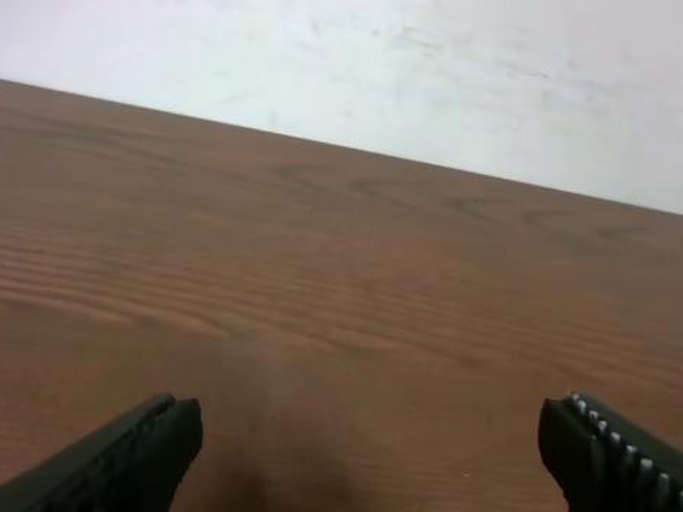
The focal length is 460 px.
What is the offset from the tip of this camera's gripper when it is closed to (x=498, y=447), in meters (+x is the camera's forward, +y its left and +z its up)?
(0.182, -0.091, -0.084)

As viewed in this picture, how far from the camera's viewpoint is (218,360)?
294 mm

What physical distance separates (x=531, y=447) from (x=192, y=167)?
401 mm

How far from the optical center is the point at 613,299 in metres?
0.43

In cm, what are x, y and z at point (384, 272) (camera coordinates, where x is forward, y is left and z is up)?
(40.1, -3.8, -1.4)

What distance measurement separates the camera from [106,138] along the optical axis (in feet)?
1.65

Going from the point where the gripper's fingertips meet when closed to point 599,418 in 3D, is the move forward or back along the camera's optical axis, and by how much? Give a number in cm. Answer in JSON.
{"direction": "back", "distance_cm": 1.8}

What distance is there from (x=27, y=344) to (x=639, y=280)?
21.24 inches

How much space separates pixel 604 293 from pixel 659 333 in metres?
0.06

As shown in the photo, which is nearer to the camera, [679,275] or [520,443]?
[520,443]

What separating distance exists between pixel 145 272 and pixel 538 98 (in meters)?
0.49

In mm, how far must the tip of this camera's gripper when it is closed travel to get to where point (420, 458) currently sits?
192

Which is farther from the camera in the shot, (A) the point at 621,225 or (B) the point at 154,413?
(A) the point at 621,225

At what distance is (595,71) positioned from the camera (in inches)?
21.33

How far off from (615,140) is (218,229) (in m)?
0.52

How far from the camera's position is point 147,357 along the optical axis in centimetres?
28.7

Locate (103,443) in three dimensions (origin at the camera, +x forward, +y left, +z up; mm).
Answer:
(73, 37, -29)

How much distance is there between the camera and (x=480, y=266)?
435 millimetres

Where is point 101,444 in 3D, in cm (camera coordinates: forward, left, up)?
(7.3, 3.7, -2.9)

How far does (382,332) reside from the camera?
1.119ft

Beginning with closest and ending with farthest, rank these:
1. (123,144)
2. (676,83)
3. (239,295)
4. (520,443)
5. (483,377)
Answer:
1. (520,443)
2. (483,377)
3. (239,295)
4. (123,144)
5. (676,83)

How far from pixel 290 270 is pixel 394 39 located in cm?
32.1

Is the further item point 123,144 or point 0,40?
point 0,40

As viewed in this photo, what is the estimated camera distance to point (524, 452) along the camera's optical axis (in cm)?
27.7

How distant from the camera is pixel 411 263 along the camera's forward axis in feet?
1.37

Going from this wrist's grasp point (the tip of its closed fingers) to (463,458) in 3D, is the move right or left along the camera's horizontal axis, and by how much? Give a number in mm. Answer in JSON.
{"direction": "right", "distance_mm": 66}

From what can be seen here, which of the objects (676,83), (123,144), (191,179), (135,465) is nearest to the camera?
(135,465)
